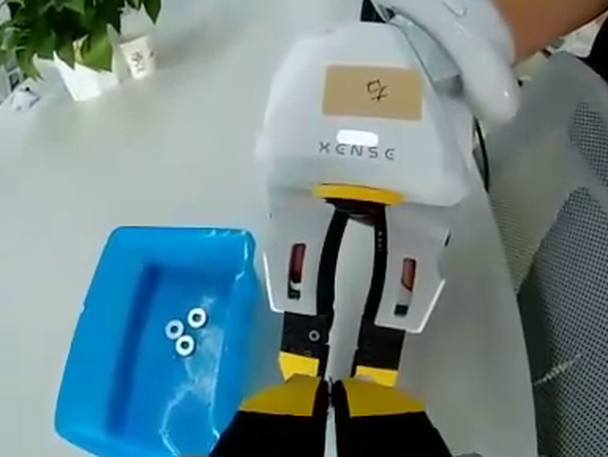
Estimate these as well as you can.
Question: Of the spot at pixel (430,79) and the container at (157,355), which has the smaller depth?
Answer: spot at pixel (430,79)

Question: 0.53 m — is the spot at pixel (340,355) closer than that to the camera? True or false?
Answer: true

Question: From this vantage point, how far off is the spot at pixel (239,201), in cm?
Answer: 31.5

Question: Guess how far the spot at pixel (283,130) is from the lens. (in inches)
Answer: 3.4

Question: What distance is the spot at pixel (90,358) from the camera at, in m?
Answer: 0.191

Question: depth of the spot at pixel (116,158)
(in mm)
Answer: 378

